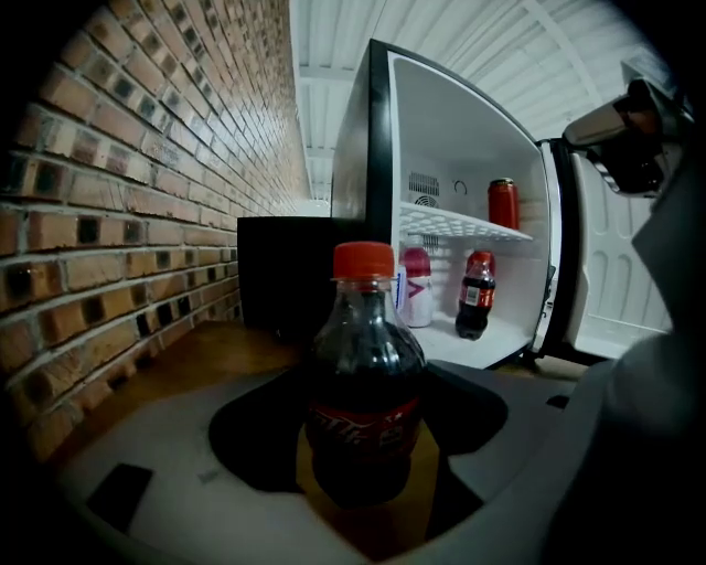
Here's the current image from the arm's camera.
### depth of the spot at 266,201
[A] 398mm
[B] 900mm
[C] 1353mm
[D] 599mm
[B] 900mm

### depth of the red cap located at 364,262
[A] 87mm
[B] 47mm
[A] 87mm

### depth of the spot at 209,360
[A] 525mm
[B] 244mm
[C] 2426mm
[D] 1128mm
[B] 244mm

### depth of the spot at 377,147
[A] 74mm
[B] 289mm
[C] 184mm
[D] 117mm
[D] 117mm

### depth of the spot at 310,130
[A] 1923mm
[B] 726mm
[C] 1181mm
[A] 1923mm

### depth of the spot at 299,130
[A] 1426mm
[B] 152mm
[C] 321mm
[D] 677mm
[A] 1426mm

